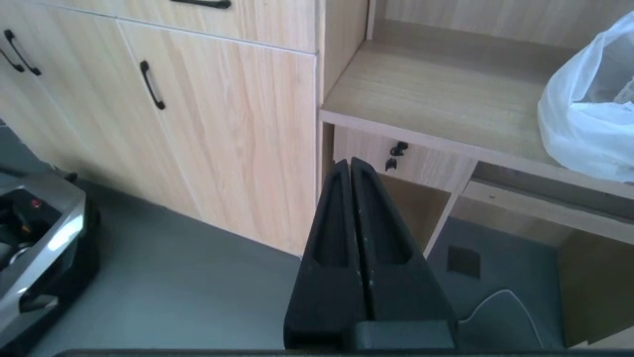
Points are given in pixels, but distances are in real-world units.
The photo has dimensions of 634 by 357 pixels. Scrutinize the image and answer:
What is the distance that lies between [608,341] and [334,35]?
0.947 meters

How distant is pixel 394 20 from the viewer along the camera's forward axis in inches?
31.69

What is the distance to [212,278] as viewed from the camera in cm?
103.8

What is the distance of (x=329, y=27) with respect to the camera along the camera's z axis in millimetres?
506

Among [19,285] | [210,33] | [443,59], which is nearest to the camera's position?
[210,33]

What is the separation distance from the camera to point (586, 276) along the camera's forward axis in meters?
0.882

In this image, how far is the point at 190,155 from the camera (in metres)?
0.820

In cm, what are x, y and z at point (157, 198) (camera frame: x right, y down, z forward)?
(-52.6, 4.4, 106.9)

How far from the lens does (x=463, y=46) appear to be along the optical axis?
2.391 feet

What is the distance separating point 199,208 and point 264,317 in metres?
0.387

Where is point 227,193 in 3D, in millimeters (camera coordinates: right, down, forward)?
(-244, 23, 890)

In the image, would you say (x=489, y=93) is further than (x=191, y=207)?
No

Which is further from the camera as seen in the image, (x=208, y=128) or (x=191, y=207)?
(x=191, y=207)

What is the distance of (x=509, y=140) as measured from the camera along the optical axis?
538 millimetres

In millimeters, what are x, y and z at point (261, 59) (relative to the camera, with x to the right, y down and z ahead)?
(-94, -214, 550)

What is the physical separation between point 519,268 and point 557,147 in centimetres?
69.9

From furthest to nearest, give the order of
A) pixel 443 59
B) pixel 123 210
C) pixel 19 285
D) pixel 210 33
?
1. pixel 123 210
2. pixel 19 285
3. pixel 443 59
4. pixel 210 33

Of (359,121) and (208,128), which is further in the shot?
(208,128)

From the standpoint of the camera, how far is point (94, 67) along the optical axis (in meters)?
0.713

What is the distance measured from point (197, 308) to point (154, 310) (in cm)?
13.3

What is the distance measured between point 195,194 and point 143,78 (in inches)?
15.22

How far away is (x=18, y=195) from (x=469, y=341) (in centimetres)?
142.1

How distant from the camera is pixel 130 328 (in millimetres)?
957
